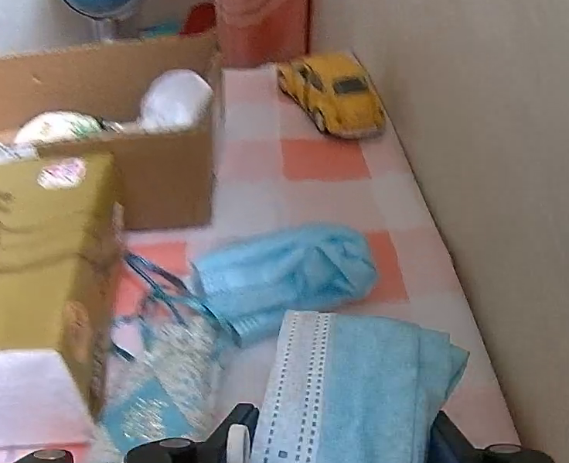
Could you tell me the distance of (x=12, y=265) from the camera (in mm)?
212

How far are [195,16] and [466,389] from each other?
44.65 inches

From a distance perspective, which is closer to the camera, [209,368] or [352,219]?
[209,368]

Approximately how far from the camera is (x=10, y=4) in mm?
1172

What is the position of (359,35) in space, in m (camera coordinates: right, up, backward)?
(0.069, 0.189, -0.529)

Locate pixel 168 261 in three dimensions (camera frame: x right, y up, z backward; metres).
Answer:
(-0.062, -0.015, -0.305)

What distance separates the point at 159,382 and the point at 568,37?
19.8 cm

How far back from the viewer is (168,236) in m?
0.323

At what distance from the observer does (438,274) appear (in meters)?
0.293

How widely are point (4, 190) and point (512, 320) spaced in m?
0.243

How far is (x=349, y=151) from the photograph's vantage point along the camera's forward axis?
1.293 feet

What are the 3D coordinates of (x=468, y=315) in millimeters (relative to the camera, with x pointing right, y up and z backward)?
(89, -40, -270)

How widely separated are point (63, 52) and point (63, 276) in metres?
0.243

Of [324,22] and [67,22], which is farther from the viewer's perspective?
[67,22]

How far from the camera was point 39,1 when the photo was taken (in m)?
1.180

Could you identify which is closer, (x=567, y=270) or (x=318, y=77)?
(x=567, y=270)

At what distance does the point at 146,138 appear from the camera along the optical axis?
0.286 meters

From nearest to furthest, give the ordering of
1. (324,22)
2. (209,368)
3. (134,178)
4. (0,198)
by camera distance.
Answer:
(209,368)
(0,198)
(134,178)
(324,22)

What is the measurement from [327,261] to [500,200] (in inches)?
3.27

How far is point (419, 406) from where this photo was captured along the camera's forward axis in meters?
0.121

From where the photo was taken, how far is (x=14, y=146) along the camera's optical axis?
28.4 centimetres

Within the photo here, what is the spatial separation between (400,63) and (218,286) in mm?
239

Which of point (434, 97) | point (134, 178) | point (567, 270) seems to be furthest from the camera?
point (434, 97)
